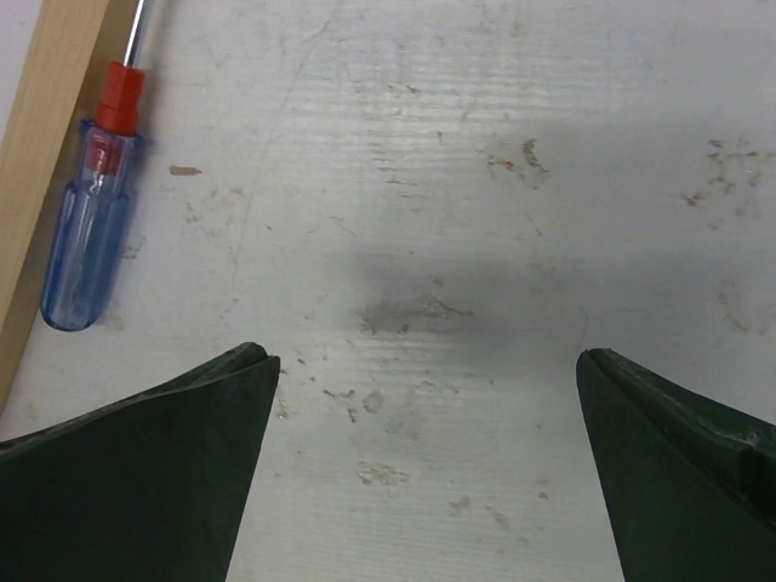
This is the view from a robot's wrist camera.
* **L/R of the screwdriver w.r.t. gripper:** Left
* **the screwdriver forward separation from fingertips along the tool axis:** 6.3 cm
